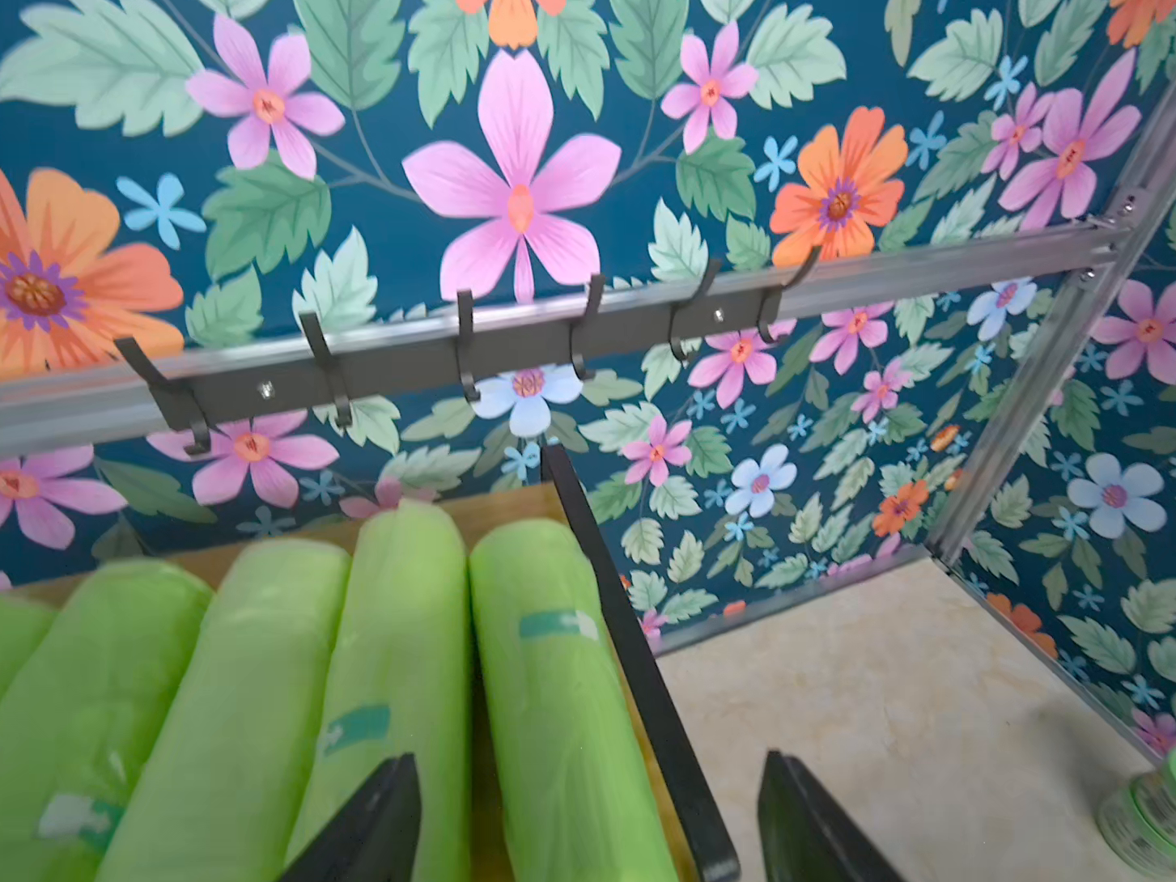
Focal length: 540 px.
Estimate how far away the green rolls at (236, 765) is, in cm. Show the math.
Actual size ≈ 4.5 cm
Edge pixels: (160, 734), (302, 793)
Size in the image = √((302 − 160)² + (793 − 734)²) = 154 px
Distance from the camera = focal length × actual size / size in the image = 540 × 4.5 / 154 = 15.8 cm
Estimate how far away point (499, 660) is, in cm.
18.3
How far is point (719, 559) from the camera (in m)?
0.641
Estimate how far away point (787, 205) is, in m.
0.402
